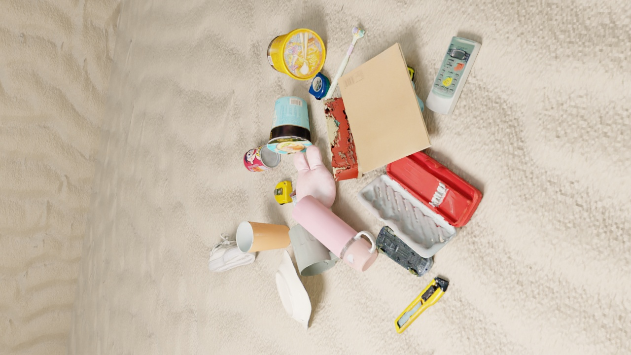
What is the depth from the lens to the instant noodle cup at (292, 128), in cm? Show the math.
Opposite edges: (289, 96), (289, 154)
Real size parallel to the image plane ~ 14.2 cm
Apparent size = 154 - 96 = 58 px
Focal length ~ 450 px
Depth = focal length * real size / apparent size = 450 * 14.2 / 58 = 110.2 cm
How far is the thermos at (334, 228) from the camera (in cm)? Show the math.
Opposite edges: (296, 202), (374, 262)
Real size parallel to the image plane ~ 20.4 cm
Apparent size = sqrt((374 - 296)**2 + (262 - 202)**2) = 98 px
Depth = focal length * real size / apparent size = 450 * 20.4 / 98 = 93.7 cm
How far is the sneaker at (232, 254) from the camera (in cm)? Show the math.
Opposite edges: (209, 255), (255, 255)
Real size parallel to the image plane ~ 13.2 cm
Apparent size = 255 - 209 = 46 px
Depth = focal length * real size / apparent size = 450 * 13.2 / 46 = 129.1 cm
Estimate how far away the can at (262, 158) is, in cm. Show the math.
Opposite edges: (244, 165), (280, 154)
Real size parallel to the image plane ~ 10.1 cm
Apparent size = sqrt((280 - 244)**2 + (165 - 154)**2) = 38 px
Depth = focal length * real size / apparent size = 450 * 10.1 / 38 = 119.6 cm
